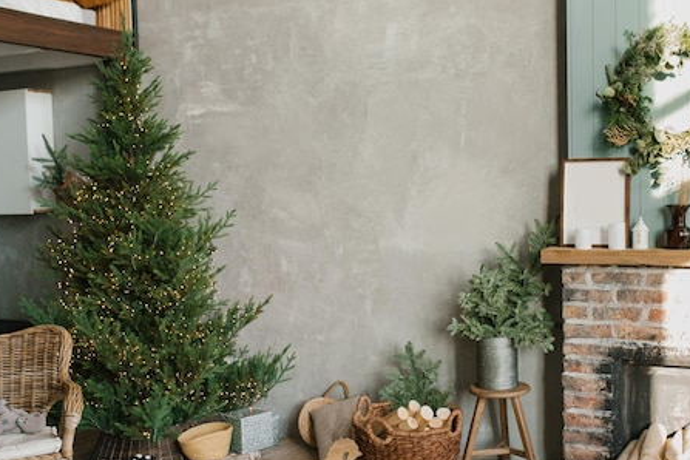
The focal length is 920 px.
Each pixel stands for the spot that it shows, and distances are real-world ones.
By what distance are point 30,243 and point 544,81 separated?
11.9ft

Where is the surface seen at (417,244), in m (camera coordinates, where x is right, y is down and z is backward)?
(0.39, 0.08, -4.97)

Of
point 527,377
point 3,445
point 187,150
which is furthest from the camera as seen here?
point 187,150

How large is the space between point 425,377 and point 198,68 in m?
2.34

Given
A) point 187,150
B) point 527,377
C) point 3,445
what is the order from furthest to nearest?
1. point 187,150
2. point 527,377
3. point 3,445

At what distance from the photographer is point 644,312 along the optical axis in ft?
13.6

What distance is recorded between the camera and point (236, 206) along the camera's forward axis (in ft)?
18.2

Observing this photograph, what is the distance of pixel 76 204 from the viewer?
5119mm

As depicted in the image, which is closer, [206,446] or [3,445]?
[3,445]

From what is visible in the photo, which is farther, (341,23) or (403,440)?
(341,23)

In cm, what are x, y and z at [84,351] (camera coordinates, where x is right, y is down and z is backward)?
(-136, 64, -489)

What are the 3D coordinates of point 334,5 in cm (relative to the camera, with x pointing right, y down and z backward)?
(-6, -125, -516)

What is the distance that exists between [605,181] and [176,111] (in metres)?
2.70

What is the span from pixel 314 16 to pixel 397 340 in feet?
6.16

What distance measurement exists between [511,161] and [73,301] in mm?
2428

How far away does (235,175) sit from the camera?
5.53 meters

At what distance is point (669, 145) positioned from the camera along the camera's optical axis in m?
4.12

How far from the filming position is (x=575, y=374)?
169 inches

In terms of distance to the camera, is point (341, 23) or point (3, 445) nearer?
point (3, 445)

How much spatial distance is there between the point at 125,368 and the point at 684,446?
2.76 meters

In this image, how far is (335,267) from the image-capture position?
524 cm

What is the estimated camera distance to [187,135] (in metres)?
5.68

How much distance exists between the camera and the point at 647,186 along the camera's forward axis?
4.24 metres
